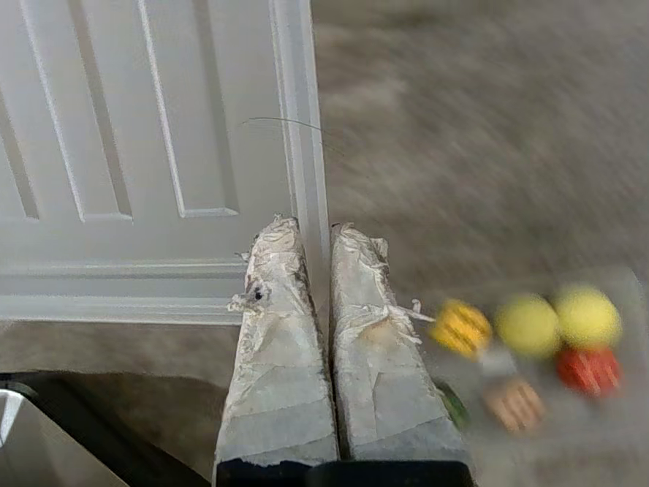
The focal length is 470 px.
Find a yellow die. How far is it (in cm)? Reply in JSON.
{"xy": [460, 328], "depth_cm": 54.6}
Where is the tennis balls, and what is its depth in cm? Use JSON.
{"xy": [550, 319], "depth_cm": 54.1}
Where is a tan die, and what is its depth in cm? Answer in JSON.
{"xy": [513, 404], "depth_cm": 54.3}
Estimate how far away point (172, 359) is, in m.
0.619
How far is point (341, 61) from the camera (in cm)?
62.9
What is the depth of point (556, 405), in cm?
58.7
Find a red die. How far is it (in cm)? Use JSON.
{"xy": [588, 370], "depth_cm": 54.0}
